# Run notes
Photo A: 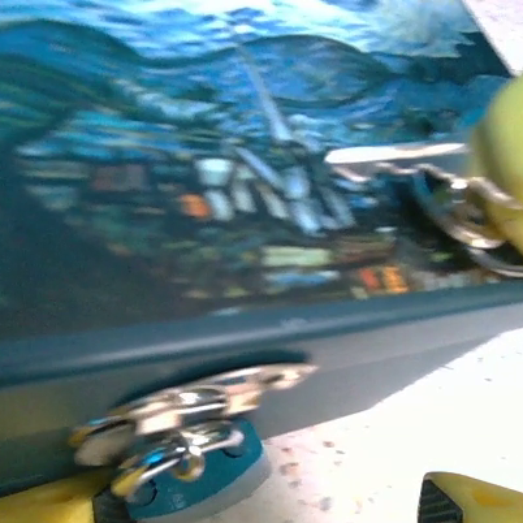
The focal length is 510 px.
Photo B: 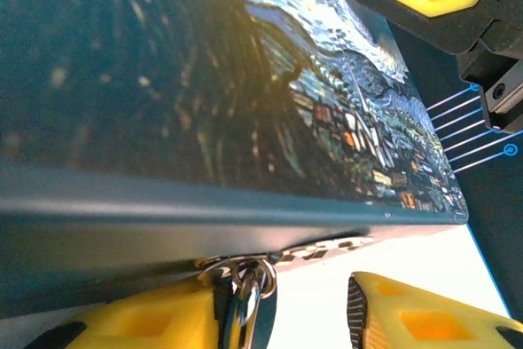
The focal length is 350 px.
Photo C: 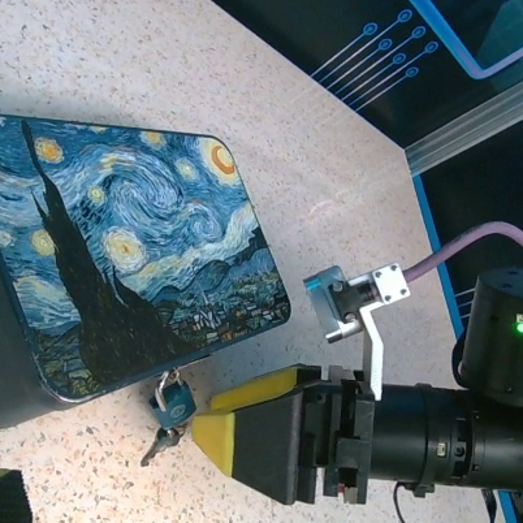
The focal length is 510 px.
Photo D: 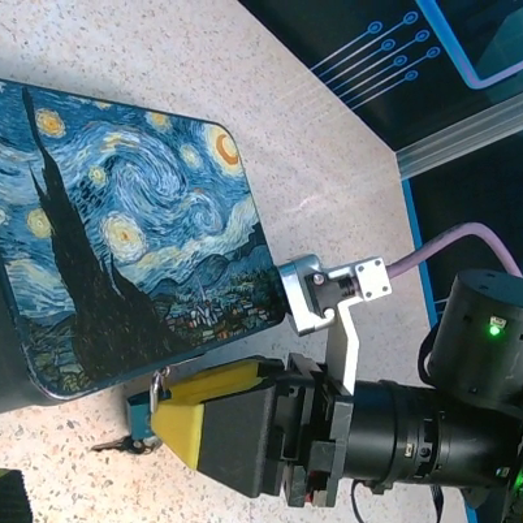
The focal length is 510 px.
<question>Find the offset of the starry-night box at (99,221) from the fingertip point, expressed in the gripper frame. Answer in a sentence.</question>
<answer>For the tool tip to get to the starry-night box at (99,221), move it 0.076 metres left, 0.008 metres up and 0.143 metres forward.</answer>
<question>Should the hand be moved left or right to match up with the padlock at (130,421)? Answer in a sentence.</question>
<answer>To grasp the padlock at (130,421), the jaws have to slide left.</answer>
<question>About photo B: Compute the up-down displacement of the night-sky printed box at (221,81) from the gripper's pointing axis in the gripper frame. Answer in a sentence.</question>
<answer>In the eye-in-hand camera, the up/down gap between the gripper's aim and the night-sky printed box at (221,81) is 0.057 metres up.</answer>
